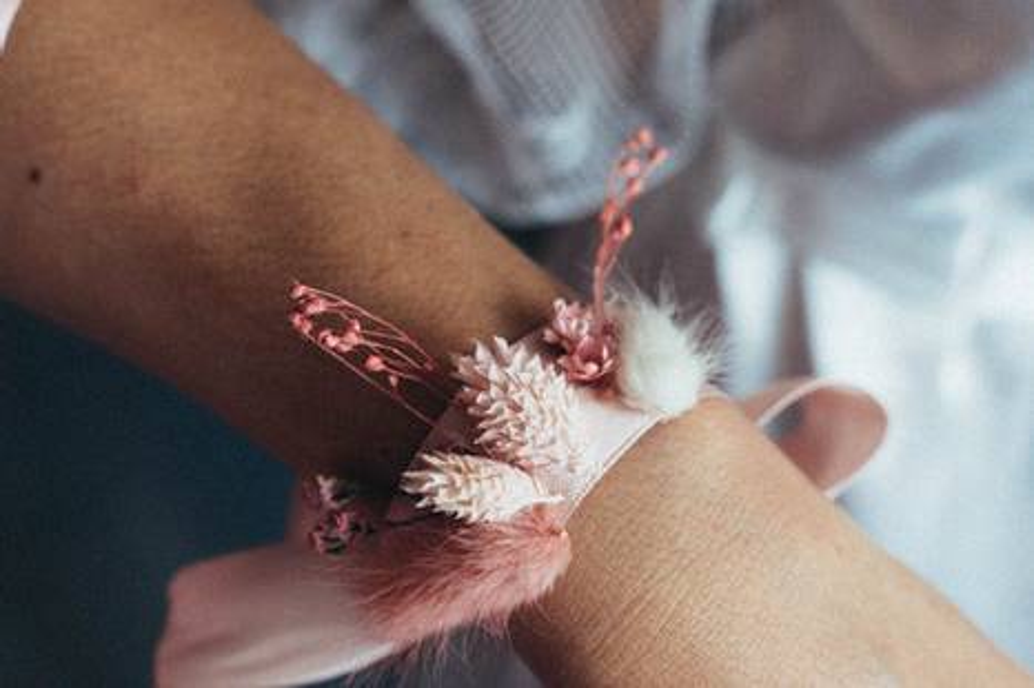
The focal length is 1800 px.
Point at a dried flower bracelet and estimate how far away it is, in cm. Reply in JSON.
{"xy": [500, 438], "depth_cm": 32.1}
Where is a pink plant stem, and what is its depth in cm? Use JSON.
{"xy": [620, 211], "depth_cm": 36.2}
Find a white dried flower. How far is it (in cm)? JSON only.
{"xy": [473, 487], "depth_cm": 31.4}
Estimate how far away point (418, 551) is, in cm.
32.8
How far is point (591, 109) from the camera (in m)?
0.426
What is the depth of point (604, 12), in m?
0.412
